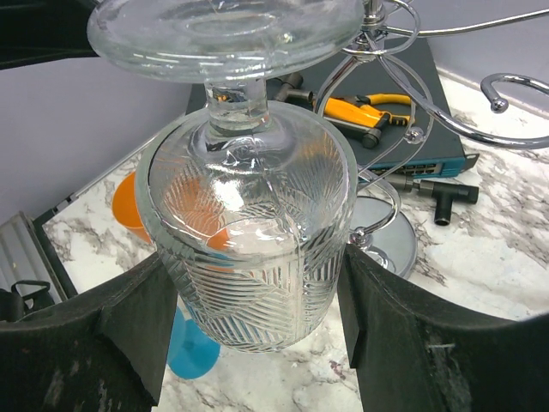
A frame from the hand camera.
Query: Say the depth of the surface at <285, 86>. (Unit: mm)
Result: About 567 millimeters.
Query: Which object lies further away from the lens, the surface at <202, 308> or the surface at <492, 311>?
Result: The surface at <492, 311>.
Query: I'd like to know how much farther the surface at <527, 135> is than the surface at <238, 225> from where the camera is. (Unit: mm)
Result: About 425 millimeters.
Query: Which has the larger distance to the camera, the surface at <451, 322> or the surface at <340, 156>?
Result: The surface at <340, 156>.
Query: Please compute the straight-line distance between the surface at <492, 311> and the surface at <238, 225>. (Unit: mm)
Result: About 425 millimeters.
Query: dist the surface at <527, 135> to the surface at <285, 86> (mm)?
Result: About 386 millimeters.
